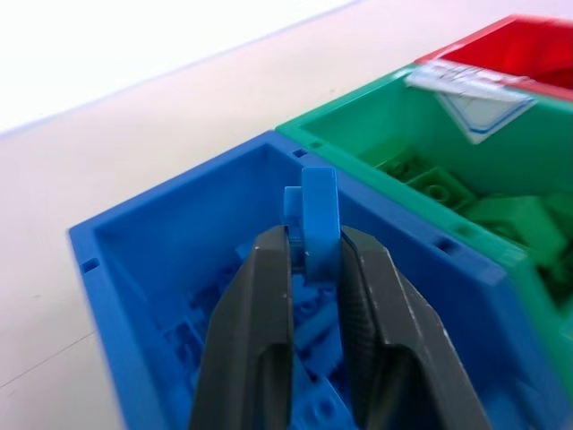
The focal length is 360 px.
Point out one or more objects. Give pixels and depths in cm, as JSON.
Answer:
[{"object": "blue block", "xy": [318, 219], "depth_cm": 8.9}]

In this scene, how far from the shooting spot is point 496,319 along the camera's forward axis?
114 millimetres

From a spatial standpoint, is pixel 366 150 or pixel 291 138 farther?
pixel 366 150

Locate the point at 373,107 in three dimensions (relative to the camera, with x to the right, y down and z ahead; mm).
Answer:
(59, -74, 236)

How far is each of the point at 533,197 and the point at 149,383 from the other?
20.3 centimetres

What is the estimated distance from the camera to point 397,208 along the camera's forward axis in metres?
0.145

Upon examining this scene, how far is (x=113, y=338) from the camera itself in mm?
122

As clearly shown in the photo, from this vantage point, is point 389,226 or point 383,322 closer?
point 383,322

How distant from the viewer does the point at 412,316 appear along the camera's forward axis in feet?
0.207

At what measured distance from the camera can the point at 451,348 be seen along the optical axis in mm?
61

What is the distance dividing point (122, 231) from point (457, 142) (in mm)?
217

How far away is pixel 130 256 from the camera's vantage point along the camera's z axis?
180 mm

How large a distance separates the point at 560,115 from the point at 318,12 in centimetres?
49.6

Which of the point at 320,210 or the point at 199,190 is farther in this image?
the point at 199,190

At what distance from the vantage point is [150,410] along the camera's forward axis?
10.2 cm

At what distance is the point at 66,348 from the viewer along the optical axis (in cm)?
21.2

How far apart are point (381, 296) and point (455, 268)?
6.9 centimetres

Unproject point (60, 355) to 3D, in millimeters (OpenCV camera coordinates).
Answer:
(-136, 84, 210)
